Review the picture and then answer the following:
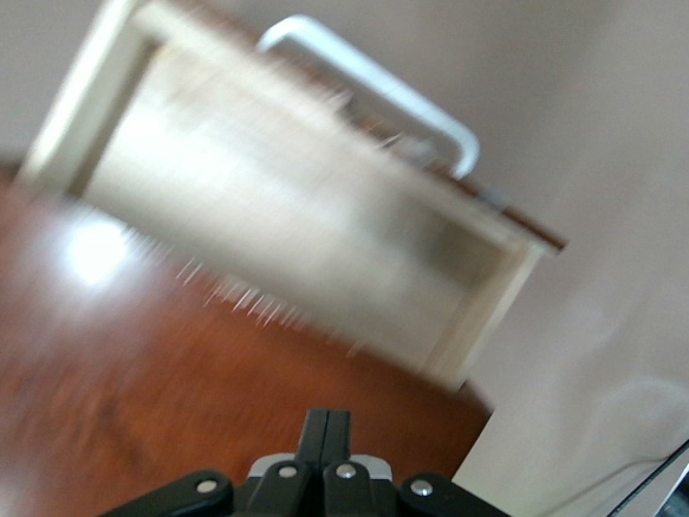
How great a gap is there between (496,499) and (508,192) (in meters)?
0.40

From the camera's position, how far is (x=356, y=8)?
1.423ft

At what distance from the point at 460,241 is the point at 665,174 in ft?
1.04

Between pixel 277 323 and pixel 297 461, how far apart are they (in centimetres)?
15.6

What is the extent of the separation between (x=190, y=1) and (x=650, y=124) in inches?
19.38

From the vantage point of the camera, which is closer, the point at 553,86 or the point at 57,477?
the point at 57,477

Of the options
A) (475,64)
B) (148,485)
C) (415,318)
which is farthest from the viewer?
(475,64)

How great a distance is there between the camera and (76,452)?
0.896 feet

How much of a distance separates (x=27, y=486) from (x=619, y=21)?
2.108 ft

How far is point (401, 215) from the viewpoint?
1.211 feet

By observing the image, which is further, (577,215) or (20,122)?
(577,215)

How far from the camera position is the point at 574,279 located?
53.2 cm

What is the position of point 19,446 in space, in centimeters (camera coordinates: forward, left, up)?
(26.7, 18.9, -10.9)

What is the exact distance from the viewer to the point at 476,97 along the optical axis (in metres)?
0.47

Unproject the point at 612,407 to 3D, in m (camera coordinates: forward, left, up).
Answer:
(0.581, -0.350, -0.194)

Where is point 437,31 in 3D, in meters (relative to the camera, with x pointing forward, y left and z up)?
(0.448, -0.092, 0.223)

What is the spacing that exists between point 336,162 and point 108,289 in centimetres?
18.1

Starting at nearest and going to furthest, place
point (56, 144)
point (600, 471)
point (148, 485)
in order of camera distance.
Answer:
1. point (56, 144)
2. point (148, 485)
3. point (600, 471)

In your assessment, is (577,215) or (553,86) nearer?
(553,86)

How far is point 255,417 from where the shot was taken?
28.6 cm

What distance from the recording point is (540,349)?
0.55 metres

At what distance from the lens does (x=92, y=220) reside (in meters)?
0.25

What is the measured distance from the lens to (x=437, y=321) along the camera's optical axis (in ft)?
1.30
